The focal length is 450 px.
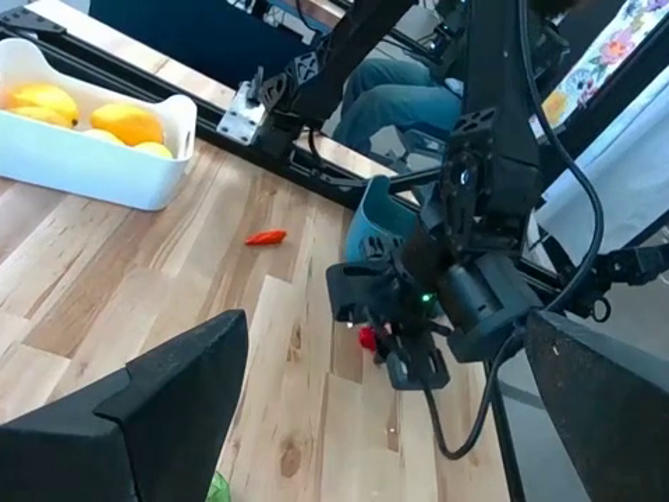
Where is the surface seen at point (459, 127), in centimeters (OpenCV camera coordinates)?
(10.3, -10.1, 36.8)

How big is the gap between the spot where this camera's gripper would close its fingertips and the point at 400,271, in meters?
0.308

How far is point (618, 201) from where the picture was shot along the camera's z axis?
8.427ft

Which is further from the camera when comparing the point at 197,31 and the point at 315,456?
the point at 197,31

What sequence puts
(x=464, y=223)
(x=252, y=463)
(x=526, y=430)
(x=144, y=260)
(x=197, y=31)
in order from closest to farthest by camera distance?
1. (x=464, y=223)
2. (x=252, y=463)
3. (x=144, y=260)
4. (x=526, y=430)
5. (x=197, y=31)

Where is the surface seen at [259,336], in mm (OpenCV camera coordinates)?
(-76, 88, 467)

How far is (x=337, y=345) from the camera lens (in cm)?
50.8

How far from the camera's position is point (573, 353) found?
8.5cm

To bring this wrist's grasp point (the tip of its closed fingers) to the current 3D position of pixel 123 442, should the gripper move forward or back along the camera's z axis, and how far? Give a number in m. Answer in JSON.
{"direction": "back", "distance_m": 0.050}

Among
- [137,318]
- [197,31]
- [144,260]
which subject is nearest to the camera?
[137,318]

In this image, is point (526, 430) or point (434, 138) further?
point (434, 138)

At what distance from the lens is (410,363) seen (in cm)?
41.4

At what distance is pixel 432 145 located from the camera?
84.45 inches

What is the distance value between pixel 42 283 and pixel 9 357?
0.074m

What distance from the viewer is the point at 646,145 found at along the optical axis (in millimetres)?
2535

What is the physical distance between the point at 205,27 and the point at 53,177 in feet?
4.044

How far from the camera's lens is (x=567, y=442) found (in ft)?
0.290

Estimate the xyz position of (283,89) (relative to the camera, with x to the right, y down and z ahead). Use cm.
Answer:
(-6.8, -21.7, 61.3)

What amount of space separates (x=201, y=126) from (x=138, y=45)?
0.738 feet

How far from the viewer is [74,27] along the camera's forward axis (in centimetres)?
69.1

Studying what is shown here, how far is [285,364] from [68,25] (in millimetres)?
611

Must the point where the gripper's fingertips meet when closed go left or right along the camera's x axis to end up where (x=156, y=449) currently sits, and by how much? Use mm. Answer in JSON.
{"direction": "left", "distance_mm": 41}

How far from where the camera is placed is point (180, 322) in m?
0.437

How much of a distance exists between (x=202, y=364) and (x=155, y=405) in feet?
0.051

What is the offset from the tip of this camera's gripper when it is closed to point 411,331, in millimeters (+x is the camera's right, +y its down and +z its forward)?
(62, 59, 334)

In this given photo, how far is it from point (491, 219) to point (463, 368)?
0.985ft
